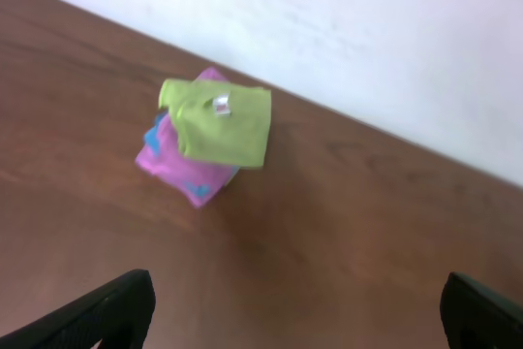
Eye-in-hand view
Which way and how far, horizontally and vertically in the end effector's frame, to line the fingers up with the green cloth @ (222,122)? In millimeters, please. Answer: left by 102, down by 56
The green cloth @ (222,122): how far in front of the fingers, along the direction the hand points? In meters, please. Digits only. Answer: 0.359
